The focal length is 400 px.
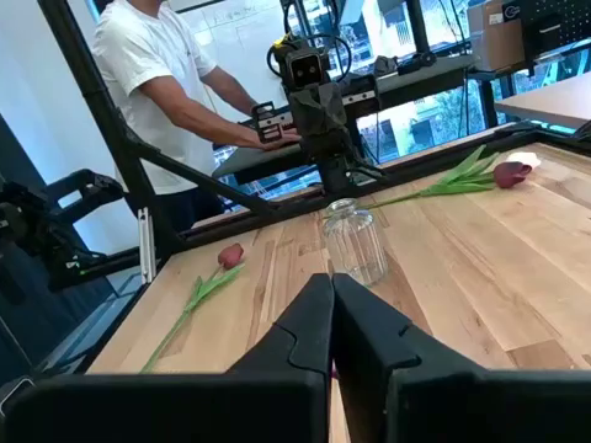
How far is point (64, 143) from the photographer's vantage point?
3267 mm

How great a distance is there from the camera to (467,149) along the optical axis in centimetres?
77.9

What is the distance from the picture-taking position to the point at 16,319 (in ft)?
7.378

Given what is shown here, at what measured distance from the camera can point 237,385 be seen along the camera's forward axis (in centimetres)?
3.5

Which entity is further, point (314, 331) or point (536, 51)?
point (536, 51)

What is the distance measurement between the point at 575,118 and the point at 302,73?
587mm

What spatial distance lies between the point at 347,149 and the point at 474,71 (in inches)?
83.96

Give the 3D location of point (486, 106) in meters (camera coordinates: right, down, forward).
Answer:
(1.213, -0.729, 2.514)

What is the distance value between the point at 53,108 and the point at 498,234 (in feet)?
11.832

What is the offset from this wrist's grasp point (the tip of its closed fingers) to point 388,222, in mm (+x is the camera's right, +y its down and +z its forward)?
(131, -18, 500)

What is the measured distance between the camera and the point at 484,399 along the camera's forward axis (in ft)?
0.115

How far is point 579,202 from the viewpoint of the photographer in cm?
47.7

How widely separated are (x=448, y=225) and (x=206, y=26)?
9.874 feet

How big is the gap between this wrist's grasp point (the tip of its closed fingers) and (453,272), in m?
0.363

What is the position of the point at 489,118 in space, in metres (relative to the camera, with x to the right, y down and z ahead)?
(1.249, -0.662, 2.555)

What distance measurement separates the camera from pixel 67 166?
10.770 ft

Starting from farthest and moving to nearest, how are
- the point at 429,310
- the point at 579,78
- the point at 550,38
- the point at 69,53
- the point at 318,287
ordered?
1. the point at 550,38
2. the point at 579,78
3. the point at 69,53
4. the point at 429,310
5. the point at 318,287

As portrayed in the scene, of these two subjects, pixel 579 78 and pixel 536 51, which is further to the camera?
pixel 536 51

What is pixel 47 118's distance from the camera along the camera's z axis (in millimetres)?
3205

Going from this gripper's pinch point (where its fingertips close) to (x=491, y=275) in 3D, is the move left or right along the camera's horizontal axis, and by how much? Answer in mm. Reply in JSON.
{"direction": "right", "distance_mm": 189}

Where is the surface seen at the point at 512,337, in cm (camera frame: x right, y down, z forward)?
(17.6, 9.4, 32.0)

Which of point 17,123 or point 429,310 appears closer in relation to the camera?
point 429,310

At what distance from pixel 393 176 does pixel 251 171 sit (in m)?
0.518

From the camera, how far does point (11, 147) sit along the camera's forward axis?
256.5 cm

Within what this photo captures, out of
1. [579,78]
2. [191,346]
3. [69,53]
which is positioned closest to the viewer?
[191,346]

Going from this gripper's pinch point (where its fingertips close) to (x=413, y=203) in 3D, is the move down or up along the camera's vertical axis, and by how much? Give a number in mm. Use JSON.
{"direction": "up", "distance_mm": 47}

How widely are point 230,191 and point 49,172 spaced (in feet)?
9.542
